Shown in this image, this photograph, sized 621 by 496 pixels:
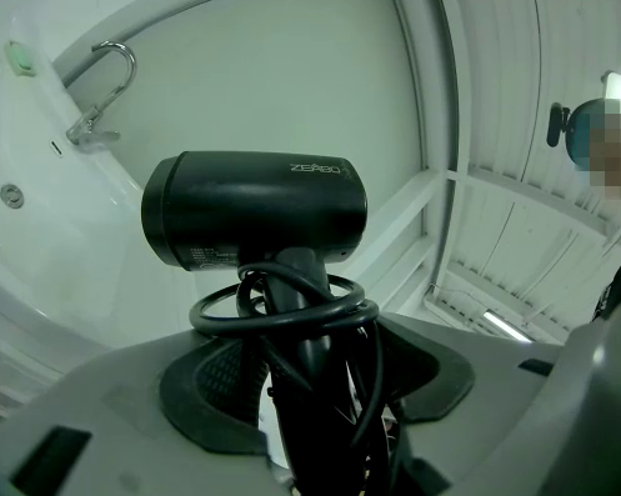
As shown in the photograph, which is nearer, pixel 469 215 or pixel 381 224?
pixel 381 224

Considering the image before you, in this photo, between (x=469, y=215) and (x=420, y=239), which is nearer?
(x=469, y=215)

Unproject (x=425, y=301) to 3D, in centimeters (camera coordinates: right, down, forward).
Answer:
(210.8, 104.1, 316.8)

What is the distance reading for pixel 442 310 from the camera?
9.726 ft

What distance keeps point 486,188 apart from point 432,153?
53.5 centimetres

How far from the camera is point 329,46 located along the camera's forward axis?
562 mm

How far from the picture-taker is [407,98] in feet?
3.066

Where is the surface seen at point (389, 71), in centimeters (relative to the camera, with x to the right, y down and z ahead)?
(46.4, -100.8, 76.4)

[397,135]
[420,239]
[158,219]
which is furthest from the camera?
[420,239]

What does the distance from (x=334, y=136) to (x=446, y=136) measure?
1004 millimetres

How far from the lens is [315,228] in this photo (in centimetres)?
9.8

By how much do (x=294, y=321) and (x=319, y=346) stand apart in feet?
0.061

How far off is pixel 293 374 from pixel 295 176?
0.314 feet

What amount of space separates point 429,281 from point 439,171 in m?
2.106

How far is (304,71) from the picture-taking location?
58.9 centimetres

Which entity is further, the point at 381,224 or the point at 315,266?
the point at 381,224

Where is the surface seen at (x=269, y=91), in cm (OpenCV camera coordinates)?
(-16.5, -60.3, 57.7)

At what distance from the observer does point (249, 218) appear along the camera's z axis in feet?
0.298

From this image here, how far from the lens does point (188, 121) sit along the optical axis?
0.492 meters

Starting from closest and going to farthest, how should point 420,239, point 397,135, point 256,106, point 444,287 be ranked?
point 256,106, point 397,135, point 420,239, point 444,287

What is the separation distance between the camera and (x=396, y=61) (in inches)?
29.29

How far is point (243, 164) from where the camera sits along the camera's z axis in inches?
3.56

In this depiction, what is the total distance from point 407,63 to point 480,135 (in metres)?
0.817
